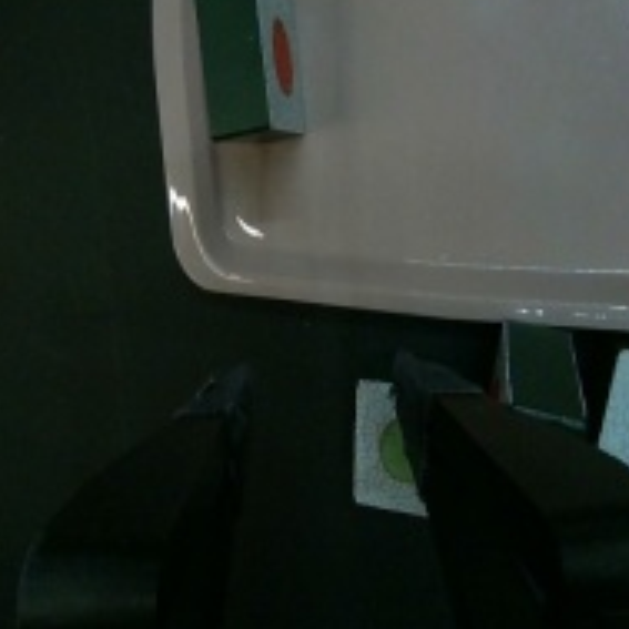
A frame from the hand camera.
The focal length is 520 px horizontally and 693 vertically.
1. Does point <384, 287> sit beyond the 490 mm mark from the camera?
No
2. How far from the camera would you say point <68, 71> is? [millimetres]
About 238 mm from the camera.
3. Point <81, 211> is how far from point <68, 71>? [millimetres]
Roughly 48 mm in a straight line.
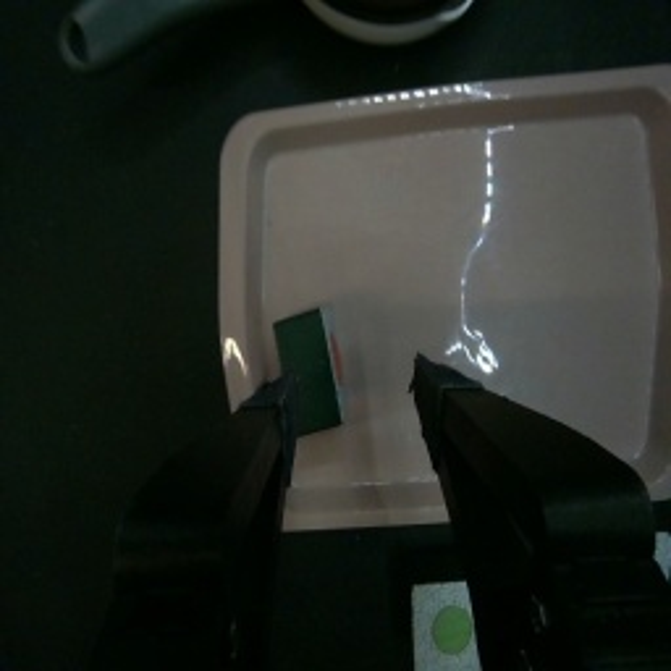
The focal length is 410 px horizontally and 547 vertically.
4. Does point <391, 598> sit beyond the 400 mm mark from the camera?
No
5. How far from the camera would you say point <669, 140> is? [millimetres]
About 195 mm from the camera.
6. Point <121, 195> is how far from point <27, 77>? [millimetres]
Roughly 76 mm in a straight line.
